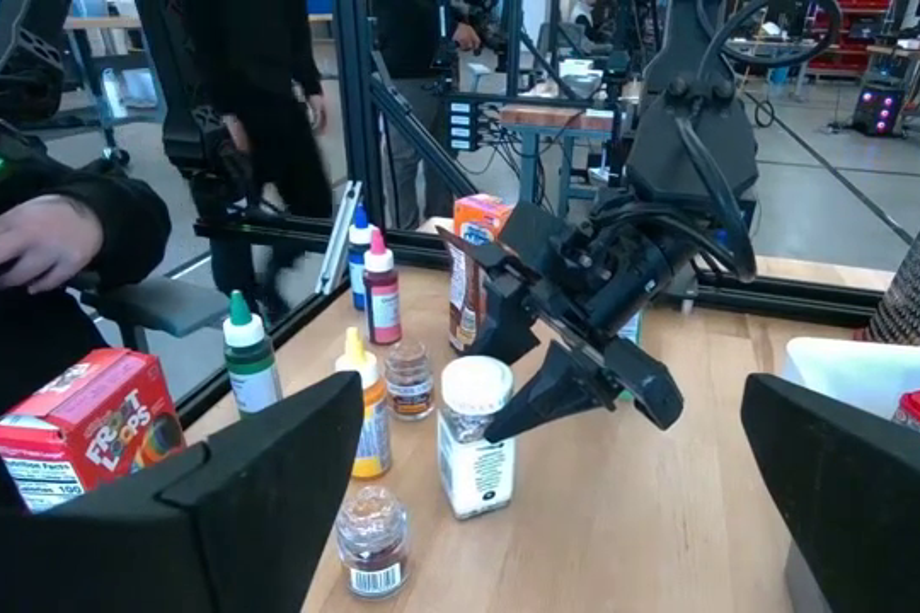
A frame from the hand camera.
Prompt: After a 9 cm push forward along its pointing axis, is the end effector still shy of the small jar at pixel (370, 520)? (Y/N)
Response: Y

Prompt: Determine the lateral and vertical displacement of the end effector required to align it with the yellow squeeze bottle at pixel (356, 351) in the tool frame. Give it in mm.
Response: 111 mm to the left, 104 mm down

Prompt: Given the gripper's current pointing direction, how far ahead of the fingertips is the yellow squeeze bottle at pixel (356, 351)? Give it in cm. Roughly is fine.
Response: Around 24 cm

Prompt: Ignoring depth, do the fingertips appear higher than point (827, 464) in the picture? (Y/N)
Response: Y

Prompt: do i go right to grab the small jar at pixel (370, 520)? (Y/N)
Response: N

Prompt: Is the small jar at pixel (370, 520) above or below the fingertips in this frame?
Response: Below

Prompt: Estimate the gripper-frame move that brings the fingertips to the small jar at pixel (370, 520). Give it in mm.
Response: 87 mm to the left, 165 mm down, 148 mm forward

